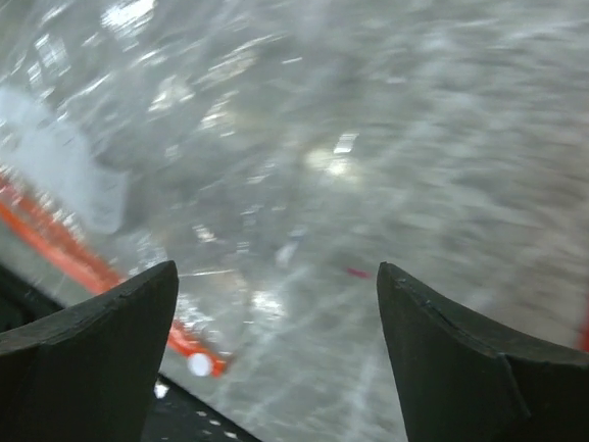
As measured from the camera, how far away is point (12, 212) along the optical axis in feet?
1.031

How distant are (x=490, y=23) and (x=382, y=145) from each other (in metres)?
0.104

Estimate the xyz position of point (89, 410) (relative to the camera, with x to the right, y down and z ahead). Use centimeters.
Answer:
(-4.5, 4.2, 8.6)

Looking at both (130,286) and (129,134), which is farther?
(129,134)

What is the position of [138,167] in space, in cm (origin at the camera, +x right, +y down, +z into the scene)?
(-11.6, -4.0, 29.7)

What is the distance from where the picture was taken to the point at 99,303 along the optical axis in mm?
102

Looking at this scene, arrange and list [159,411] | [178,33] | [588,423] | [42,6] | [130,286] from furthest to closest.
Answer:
1. [42,6]
2. [178,33]
3. [159,411]
4. [130,286]
5. [588,423]

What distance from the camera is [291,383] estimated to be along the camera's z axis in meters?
0.265

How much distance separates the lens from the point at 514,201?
0.816 ft

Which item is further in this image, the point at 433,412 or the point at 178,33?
the point at 178,33

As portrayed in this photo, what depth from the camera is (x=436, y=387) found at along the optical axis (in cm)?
8.7

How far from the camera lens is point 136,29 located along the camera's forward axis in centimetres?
30.6

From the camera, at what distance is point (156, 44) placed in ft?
0.990

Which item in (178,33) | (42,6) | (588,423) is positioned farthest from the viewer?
(42,6)

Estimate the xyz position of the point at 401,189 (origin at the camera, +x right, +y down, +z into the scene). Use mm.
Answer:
(70, -21, 261)

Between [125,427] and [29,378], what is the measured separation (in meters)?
0.047

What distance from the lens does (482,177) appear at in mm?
253

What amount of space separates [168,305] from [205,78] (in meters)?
0.204

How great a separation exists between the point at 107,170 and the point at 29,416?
0.264 m

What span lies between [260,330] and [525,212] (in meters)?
0.185

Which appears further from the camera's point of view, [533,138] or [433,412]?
[533,138]

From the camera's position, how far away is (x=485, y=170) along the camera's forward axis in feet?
0.830

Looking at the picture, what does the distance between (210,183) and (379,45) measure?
149mm
